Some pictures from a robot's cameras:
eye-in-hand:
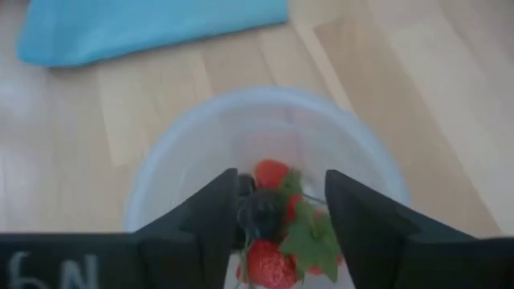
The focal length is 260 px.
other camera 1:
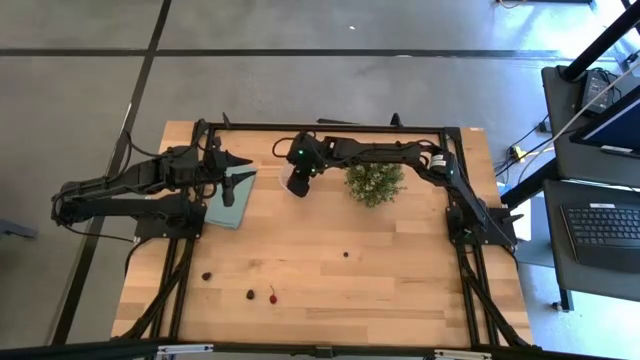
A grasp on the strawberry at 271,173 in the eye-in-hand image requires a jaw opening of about 21 millimeters.
